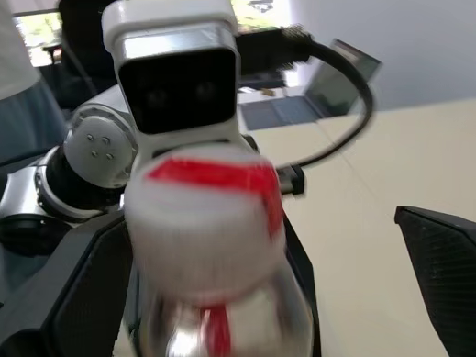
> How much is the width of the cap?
About 3.7 centimetres
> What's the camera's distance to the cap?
About 8.3 centimetres
